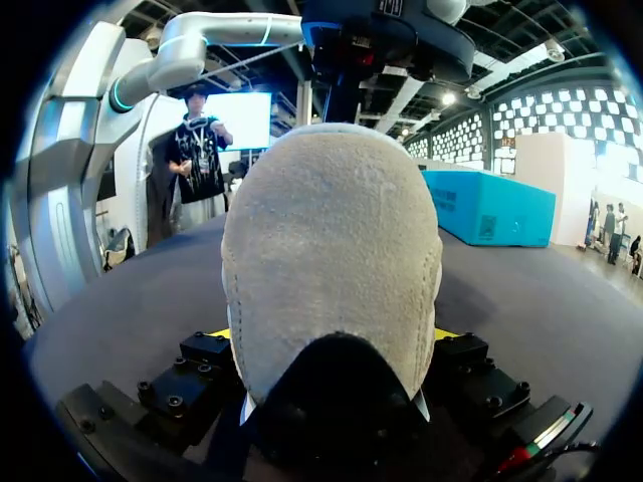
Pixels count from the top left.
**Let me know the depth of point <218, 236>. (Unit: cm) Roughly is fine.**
It's about 38cm away.

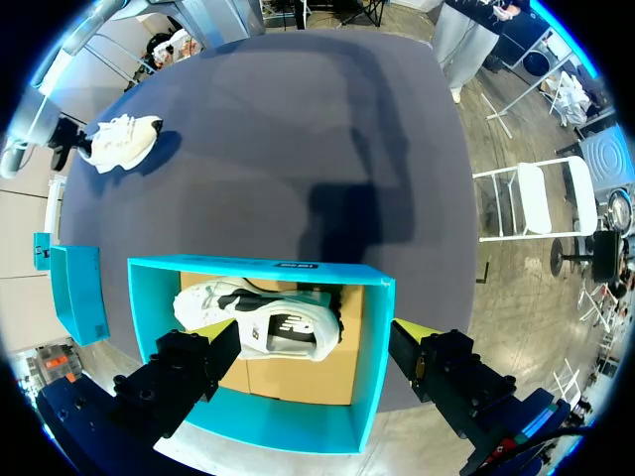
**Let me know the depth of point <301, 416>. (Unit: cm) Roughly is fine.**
It's about 29cm away.

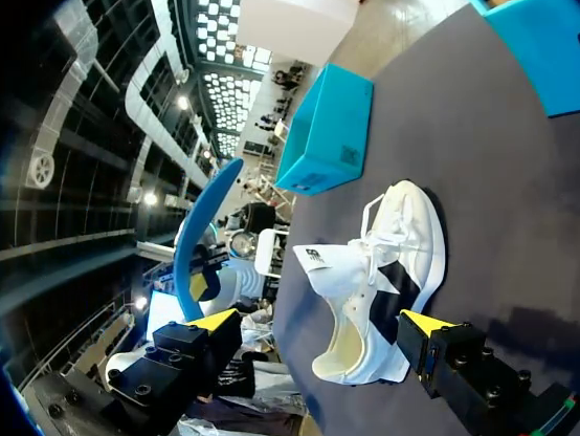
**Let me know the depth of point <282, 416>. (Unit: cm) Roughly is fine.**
It's about 182cm away.

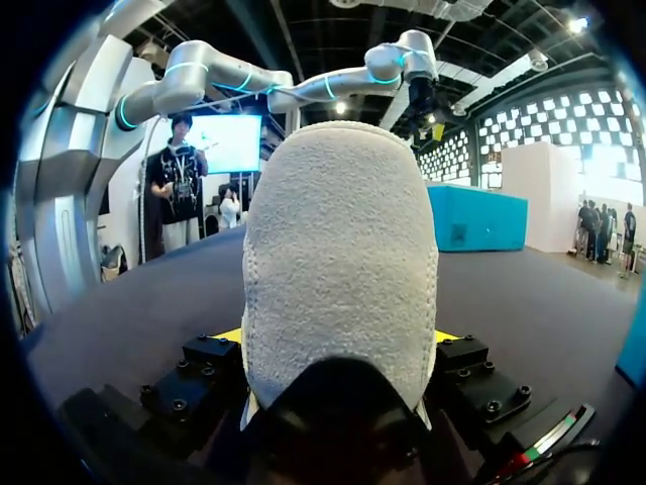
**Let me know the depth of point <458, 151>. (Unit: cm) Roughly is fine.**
It's about 548cm away.

